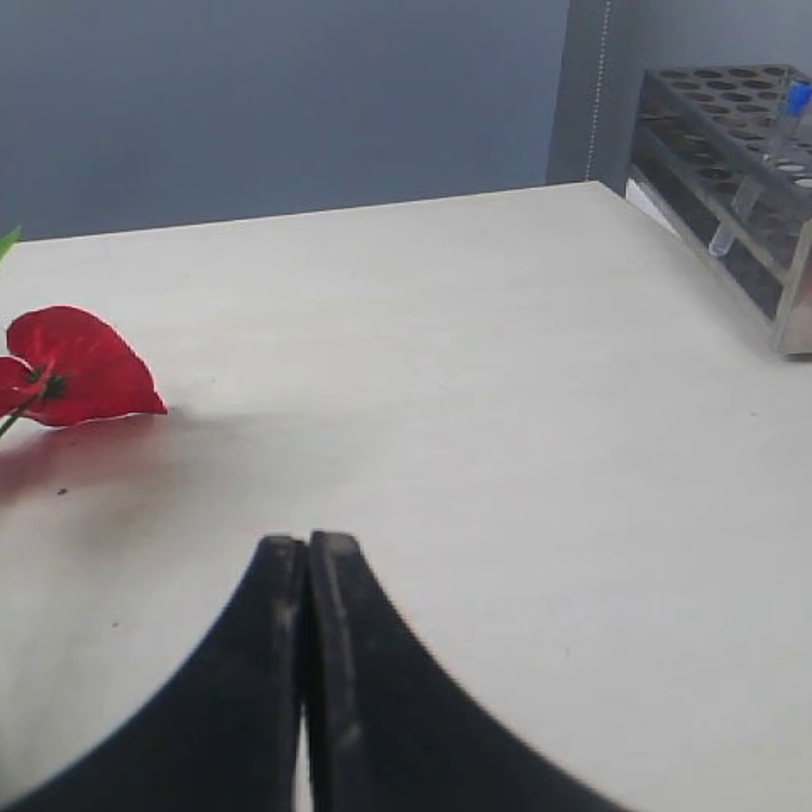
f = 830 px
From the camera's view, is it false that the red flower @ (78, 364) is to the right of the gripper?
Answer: Yes.
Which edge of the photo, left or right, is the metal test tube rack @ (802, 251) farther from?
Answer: Left.
